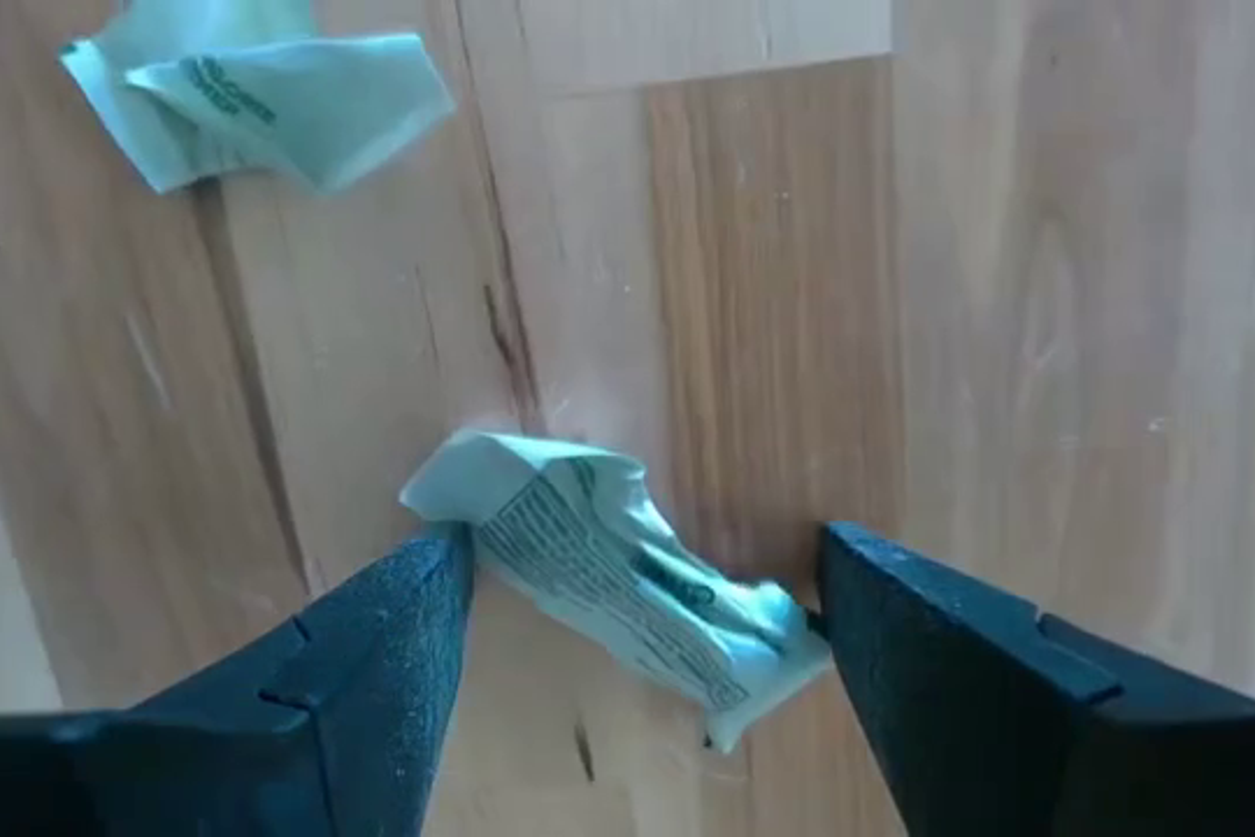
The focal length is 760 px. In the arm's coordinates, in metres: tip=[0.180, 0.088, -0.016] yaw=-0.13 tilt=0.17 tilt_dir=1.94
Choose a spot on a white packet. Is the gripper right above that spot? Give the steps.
White packet: pixel (572, 533)
Spot straight below the gripper: (656, 547)
Offset right in the image ≈ -0.011 m
Offset up in the image ≈ 0.005 m
Image right, in the arm's axes = (cos(yaw), sin(yaw)) = (cos(-0.13), sin(-0.13)) = (0.992, -0.130)
Image up, in the arm's axes = (-sin(yaw), cos(yaw)) = (0.130, 0.992)
Move = offset right × image right + offset up × image up = -0.011 × (0.992, -0.130) + 0.005 × (0.130, 0.992) = (-0.010, 0.006) m
Target = tip + move = (0.180, 0.088) + (-0.010, 0.006) = (0.170, 0.094) m
Distance to move = √((-0.010)² + 0.006²) = 0.012 m
Lined up (within 0.02 m)? 0.012 < 0.02, so yes
